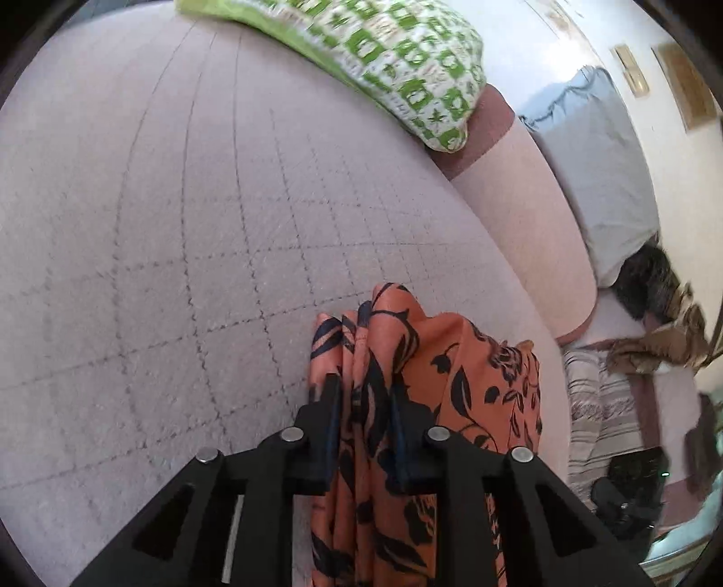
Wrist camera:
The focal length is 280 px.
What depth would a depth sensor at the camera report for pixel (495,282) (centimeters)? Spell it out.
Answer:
thirty-seven centimetres
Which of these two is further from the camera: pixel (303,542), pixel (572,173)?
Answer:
pixel (572,173)
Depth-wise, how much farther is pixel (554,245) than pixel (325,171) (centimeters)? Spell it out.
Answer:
twenty-nine centimetres
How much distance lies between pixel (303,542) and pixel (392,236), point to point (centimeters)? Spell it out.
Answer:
twenty-two centimetres
